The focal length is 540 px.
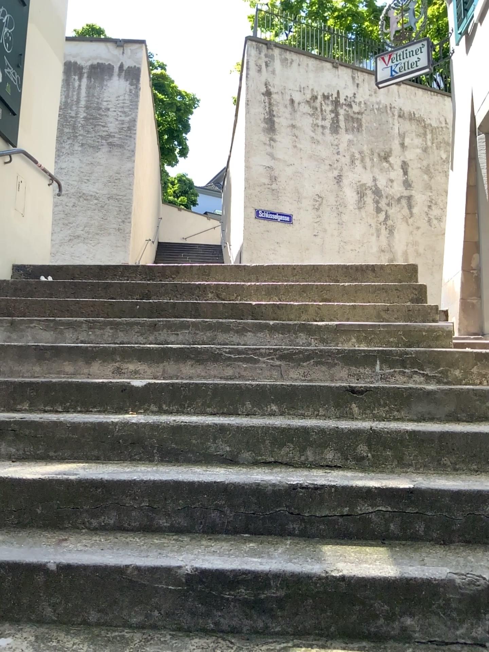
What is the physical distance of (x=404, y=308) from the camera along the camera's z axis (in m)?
3.30

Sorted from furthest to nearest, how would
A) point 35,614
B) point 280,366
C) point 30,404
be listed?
point 280,366 → point 30,404 → point 35,614

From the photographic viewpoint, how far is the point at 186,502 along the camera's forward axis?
1.73m

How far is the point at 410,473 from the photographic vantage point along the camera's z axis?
183cm

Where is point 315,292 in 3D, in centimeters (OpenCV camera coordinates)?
(46, -20, 352)

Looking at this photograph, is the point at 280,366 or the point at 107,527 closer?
the point at 107,527

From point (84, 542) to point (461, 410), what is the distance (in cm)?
154

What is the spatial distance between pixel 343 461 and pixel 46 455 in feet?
3.56

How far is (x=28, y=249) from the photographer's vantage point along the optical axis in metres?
4.23

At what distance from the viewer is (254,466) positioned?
191cm

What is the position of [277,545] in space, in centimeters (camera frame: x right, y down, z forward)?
(9, 65, 159)

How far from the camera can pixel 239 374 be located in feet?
8.40

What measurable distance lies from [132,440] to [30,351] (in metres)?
1.07

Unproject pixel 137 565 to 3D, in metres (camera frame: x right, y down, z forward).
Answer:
(-0.28, 0.63, 1.41)

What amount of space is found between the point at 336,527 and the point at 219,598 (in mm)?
463

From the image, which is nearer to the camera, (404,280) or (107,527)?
(107,527)

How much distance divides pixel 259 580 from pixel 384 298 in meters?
2.34

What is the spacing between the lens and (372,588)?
54.4 inches

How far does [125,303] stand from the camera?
11.2 feet

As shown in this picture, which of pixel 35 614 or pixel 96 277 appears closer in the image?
pixel 35 614

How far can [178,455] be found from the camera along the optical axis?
199 centimetres

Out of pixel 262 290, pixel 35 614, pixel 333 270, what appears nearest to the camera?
pixel 35 614

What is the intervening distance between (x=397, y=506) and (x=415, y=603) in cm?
35
